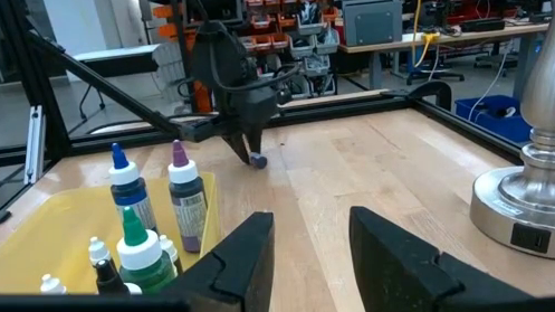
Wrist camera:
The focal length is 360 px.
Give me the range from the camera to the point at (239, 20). approx. 46.7 centimetres
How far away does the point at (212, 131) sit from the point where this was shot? approx. 50.8 centimetres
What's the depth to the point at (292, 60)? approx. 230.8 centimetres
